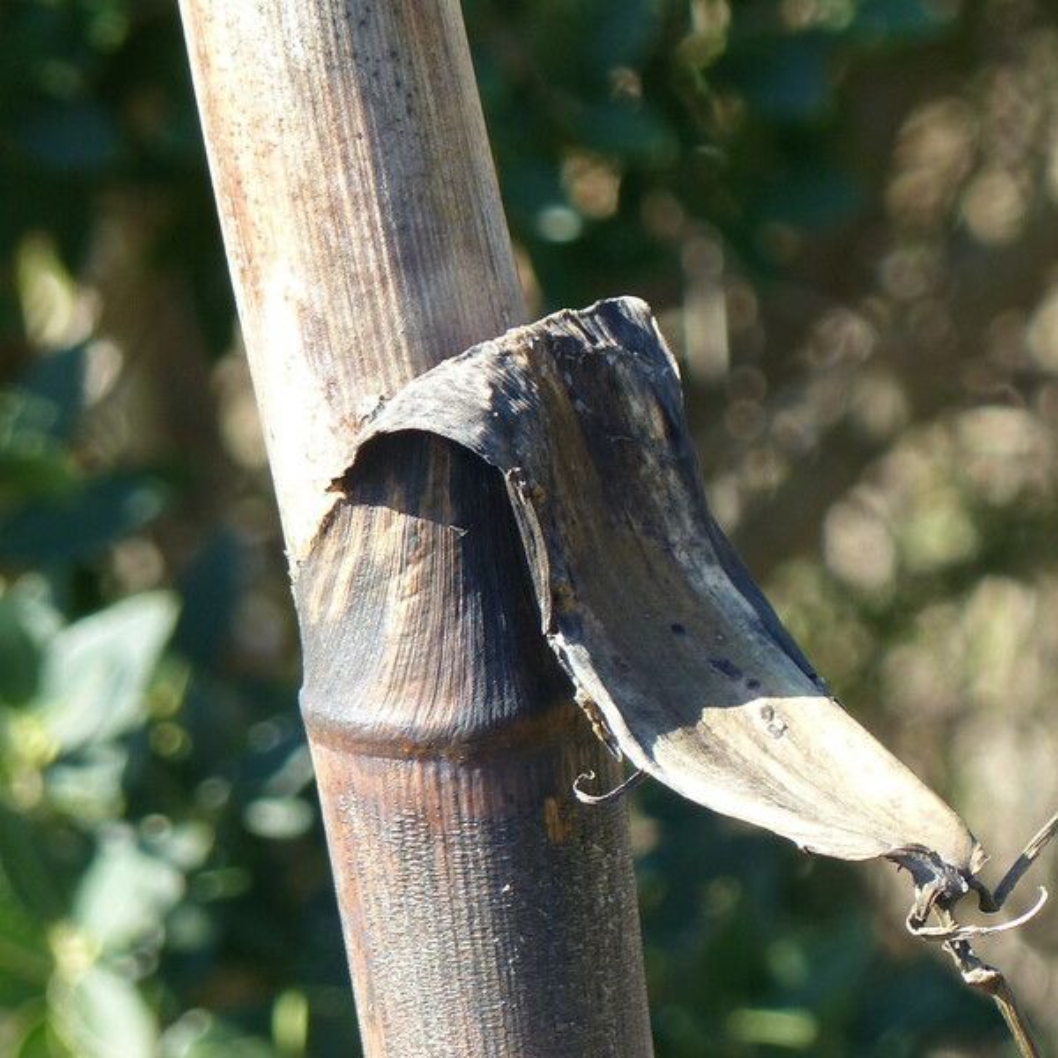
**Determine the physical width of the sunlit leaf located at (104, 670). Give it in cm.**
1.7

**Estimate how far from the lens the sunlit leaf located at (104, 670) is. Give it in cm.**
39.8

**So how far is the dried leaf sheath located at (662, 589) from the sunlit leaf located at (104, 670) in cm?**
17.3

